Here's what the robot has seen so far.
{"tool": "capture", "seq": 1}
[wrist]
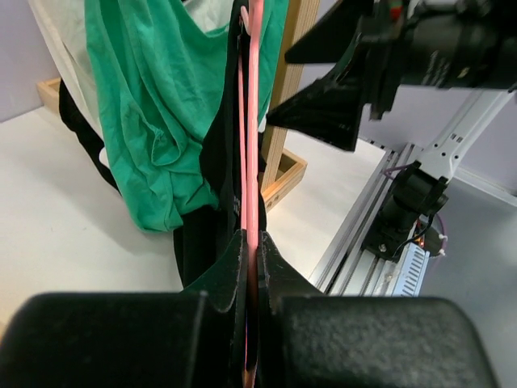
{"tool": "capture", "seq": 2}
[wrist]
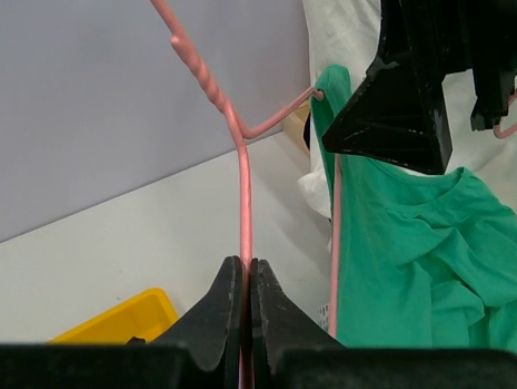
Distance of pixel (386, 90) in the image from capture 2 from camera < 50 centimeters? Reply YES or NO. YES
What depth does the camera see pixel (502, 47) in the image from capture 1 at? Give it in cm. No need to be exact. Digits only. 20
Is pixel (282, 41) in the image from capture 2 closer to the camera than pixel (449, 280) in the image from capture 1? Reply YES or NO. NO
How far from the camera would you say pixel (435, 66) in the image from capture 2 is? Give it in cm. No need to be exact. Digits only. 19
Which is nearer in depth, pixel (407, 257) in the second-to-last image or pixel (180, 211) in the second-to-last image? pixel (180, 211) in the second-to-last image
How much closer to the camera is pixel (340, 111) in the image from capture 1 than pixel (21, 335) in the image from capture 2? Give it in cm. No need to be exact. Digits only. 37
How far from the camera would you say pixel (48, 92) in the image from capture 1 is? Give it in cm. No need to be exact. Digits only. 68
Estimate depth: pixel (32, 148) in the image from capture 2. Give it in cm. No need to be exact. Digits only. 69
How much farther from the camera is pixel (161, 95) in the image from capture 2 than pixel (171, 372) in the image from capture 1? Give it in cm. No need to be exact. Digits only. 71
